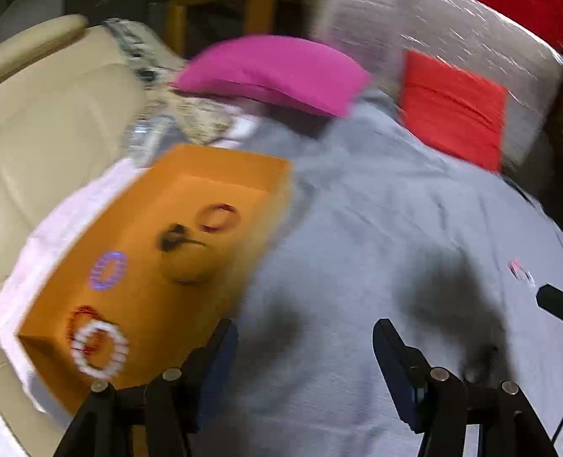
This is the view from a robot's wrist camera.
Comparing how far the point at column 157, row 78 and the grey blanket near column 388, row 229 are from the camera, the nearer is the grey blanket near column 388, row 229.
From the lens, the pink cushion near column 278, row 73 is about 0.422 m away.
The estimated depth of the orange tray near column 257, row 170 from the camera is 0.358 m.
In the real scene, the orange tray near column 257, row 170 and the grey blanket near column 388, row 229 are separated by 0.200 m, point to point.
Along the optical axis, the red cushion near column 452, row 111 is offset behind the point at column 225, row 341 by 0.549 m.
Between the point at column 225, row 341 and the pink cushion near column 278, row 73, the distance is 0.468 m.
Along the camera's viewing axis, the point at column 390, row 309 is 0.251 m out.
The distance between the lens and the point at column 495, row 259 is 0.305 m.
